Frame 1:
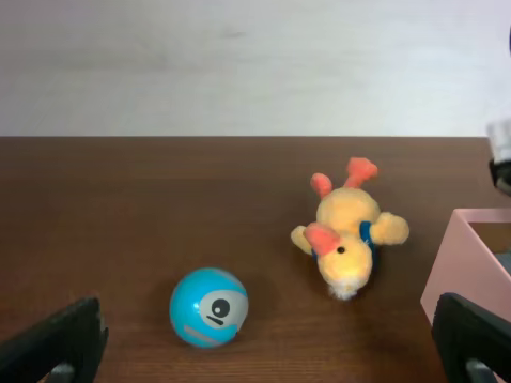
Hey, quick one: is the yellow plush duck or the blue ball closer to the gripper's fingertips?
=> blue ball
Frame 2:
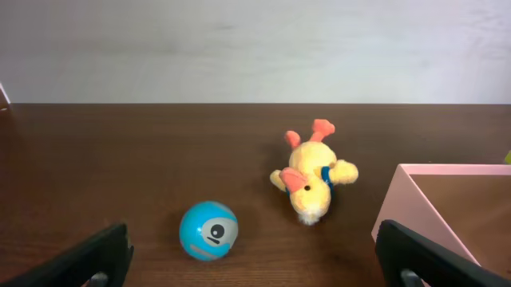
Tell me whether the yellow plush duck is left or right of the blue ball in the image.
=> right
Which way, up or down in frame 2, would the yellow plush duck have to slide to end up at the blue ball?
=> down
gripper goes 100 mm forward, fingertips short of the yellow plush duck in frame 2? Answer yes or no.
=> yes
